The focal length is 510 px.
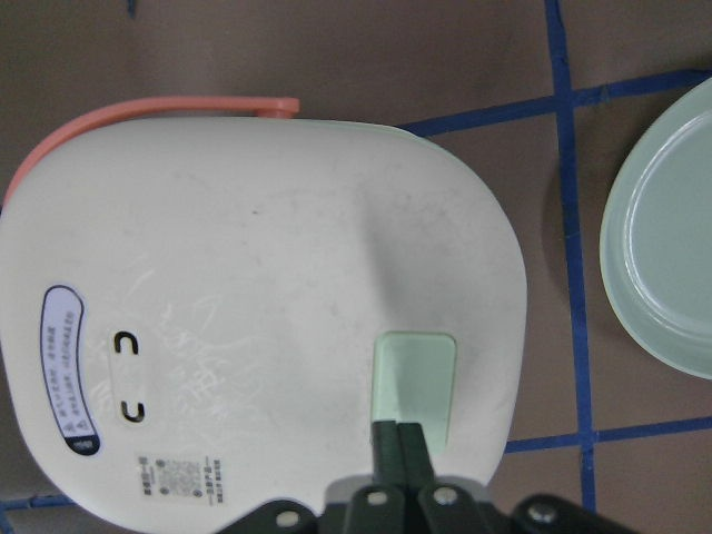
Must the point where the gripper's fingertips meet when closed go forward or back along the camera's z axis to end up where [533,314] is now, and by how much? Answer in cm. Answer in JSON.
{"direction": "forward", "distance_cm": 19.0}

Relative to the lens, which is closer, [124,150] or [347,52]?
[124,150]

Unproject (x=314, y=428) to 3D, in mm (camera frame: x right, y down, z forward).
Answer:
(-16, 55, 171)

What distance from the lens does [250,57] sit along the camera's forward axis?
0.31m

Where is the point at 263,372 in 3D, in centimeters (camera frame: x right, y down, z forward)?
(-3.2, 3.5, 16.6)

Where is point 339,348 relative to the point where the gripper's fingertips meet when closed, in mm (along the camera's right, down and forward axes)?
(-18, -33, 3)

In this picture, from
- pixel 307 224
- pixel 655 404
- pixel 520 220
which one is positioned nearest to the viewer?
pixel 307 224

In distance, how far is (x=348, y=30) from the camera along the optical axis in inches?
12.02

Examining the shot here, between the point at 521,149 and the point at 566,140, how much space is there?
28 mm

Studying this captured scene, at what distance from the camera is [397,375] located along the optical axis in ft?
0.54

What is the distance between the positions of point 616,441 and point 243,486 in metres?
0.30

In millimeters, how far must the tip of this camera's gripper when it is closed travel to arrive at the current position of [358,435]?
17

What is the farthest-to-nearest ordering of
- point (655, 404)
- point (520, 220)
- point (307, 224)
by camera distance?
point (655, 404), point (520, 220), point (307, 224)

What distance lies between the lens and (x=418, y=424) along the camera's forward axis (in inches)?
6.08

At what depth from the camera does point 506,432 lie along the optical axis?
0.18 metres

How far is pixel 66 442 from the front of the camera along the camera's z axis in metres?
0.18

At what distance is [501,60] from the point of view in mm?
305

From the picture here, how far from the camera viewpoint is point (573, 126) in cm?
31.3

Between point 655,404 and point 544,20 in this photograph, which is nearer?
point 544,20

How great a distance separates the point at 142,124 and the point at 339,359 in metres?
0.10

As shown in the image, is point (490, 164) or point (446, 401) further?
point (490, 164)

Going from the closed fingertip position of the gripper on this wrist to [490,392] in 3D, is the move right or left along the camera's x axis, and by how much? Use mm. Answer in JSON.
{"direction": "right", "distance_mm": 31}

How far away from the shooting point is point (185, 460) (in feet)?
0.58

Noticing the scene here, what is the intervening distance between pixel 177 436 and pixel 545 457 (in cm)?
30.0

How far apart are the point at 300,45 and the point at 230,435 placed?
0.23m

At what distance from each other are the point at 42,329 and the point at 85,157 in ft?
0.19

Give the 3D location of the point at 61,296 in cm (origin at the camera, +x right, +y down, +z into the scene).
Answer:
(-9.6, 1.1, 16.4)
